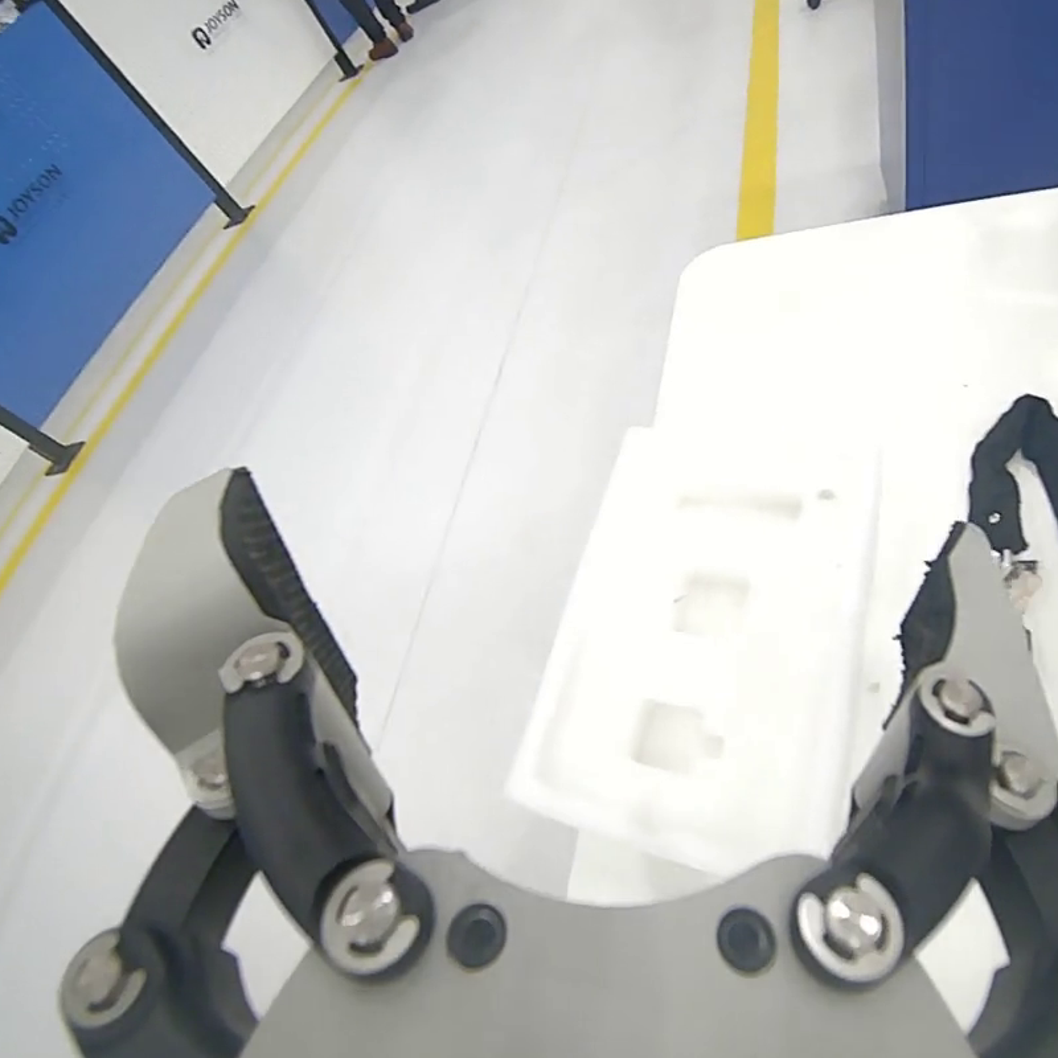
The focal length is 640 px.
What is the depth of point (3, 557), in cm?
223.9
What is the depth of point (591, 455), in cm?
142.6
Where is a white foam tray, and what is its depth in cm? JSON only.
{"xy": [689, 726], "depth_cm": 40.5}
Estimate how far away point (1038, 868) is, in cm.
7.3
